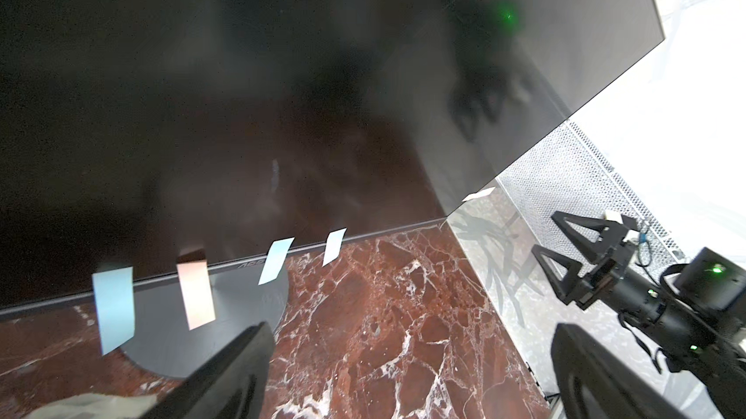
range to the light blue sticky note at [110, 282] from gripper tips (millimetres):
238
estimated depth of the pink sticky note at [195, 286] (millimetres):
250
the pink sticky note at [195, 286] left-right offset (millimetres; use signs: + is right):
-183
